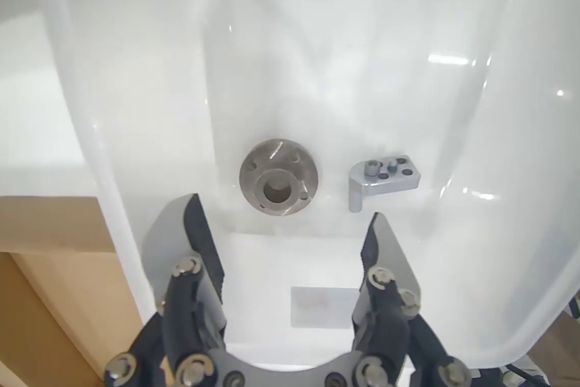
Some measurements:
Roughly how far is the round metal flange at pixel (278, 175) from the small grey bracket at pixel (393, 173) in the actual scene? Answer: 7.2 cm
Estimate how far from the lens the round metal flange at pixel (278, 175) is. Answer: 16.3 cm
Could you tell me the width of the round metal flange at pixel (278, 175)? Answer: 5.2 cm
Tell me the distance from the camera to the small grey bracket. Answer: 15.1 cm
